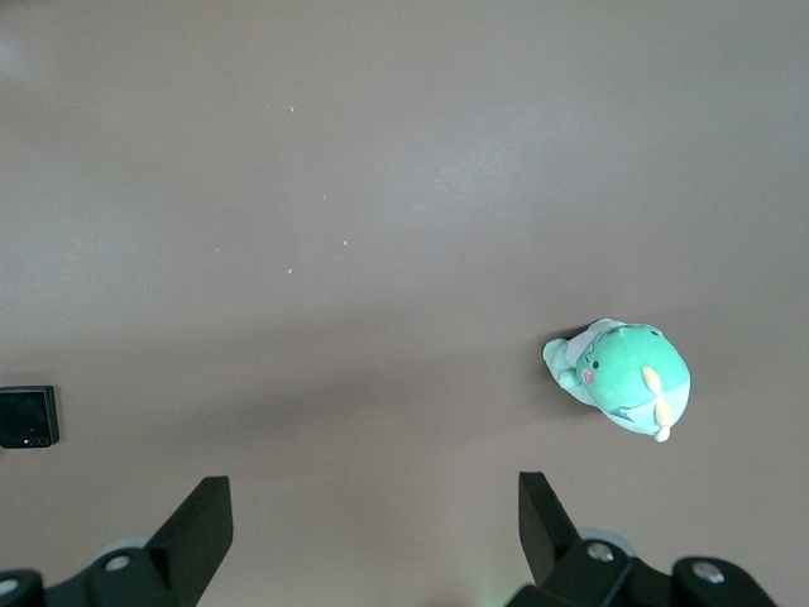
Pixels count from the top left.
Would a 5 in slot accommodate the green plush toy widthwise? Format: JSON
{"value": true}
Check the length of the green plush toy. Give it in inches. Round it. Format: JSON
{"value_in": 6}
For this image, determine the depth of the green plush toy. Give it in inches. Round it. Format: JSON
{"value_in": 19}
